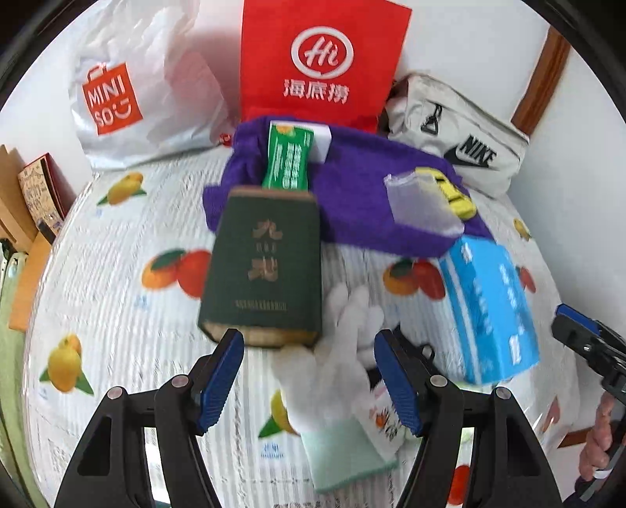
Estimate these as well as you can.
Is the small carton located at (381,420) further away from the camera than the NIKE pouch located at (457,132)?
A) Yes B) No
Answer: B
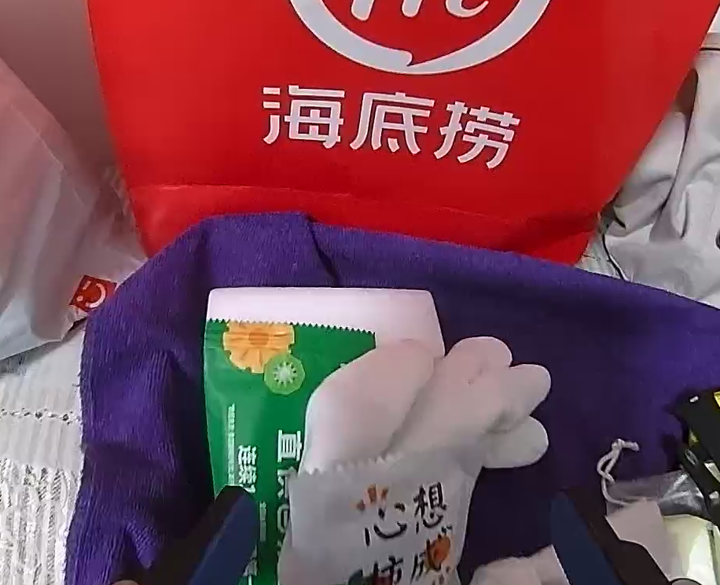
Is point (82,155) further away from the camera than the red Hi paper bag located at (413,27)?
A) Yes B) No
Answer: A
